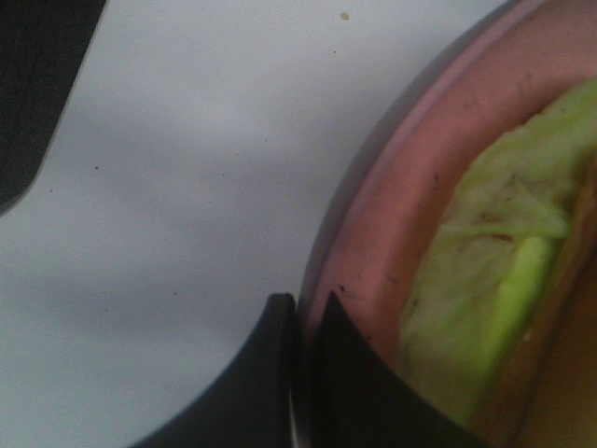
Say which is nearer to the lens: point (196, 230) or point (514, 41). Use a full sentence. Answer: Depth-wise, of point (196, 230) and point (514, 41), the nearer is point (514, 41).
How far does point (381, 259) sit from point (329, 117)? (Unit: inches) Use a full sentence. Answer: The real-world distance between point (329, 117) and point (381, 259) is approximately 4.7 in.
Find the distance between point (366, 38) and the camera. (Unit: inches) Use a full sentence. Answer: The depth at point (366, 38) is 8.5 in.
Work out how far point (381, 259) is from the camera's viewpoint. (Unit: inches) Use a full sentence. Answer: Point (381, 259) lies at roughly 4.8 in from the camera.
